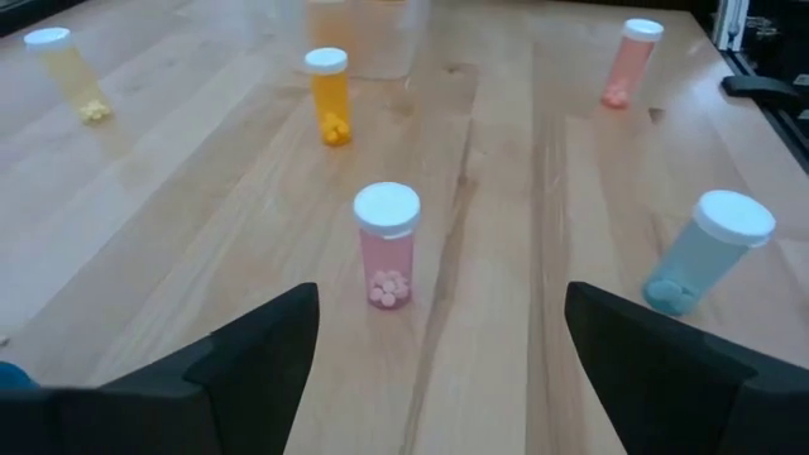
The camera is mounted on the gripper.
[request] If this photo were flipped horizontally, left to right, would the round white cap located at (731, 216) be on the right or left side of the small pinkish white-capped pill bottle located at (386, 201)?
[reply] left
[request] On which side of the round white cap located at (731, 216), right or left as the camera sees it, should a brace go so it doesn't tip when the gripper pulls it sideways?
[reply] left
